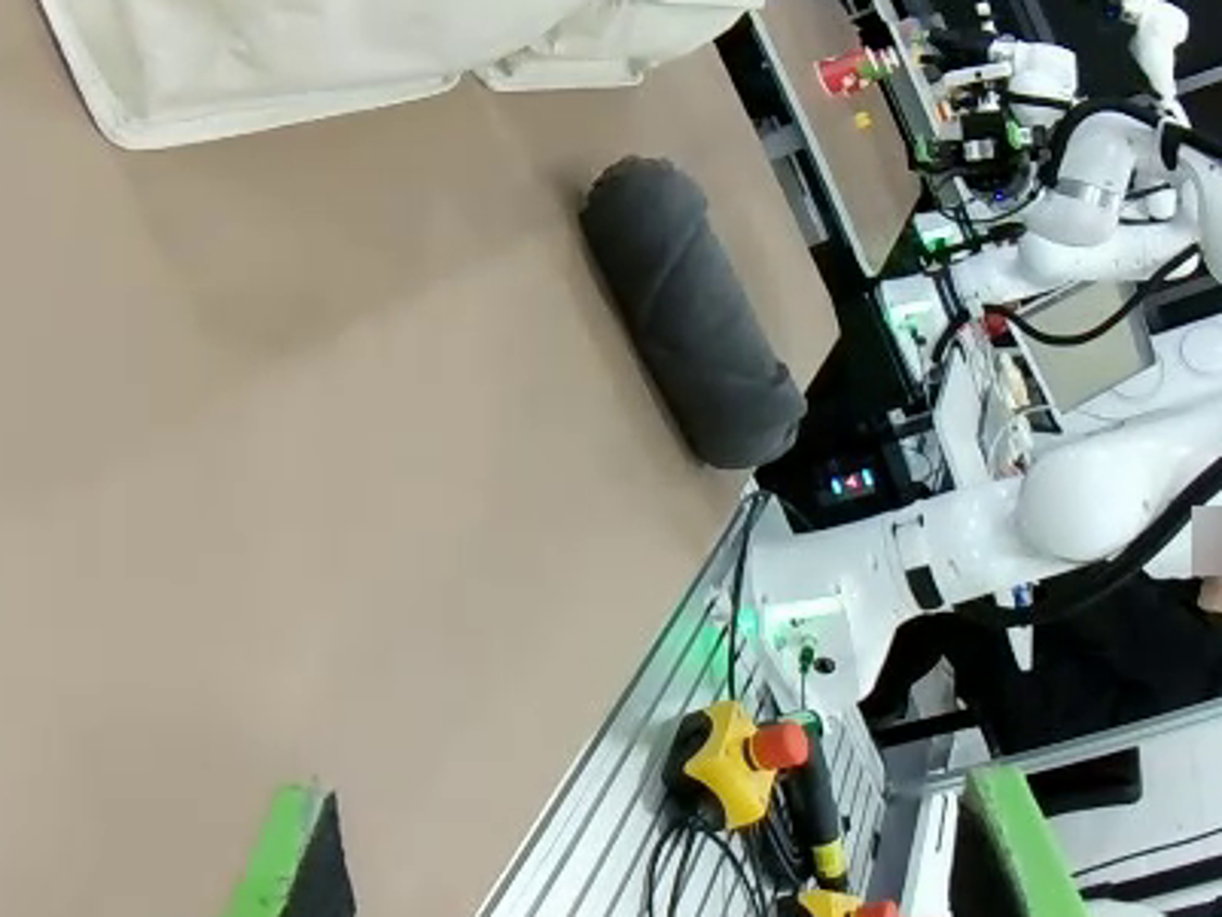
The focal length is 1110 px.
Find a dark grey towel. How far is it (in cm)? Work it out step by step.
Pixel: (735, 403)
Endpoints: (618, 167), (763, 462)
Size in the image = √((763 − 618)² + (462 − 167)²) = 329 px
Actual size ≈ 21.0 cm
Distance from the camera = focal length × actual size / size in the image = 1110 × 21.0 / 329 = 70.9 cm
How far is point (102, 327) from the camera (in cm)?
34.1
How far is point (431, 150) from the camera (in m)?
0.557
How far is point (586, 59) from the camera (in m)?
0.704
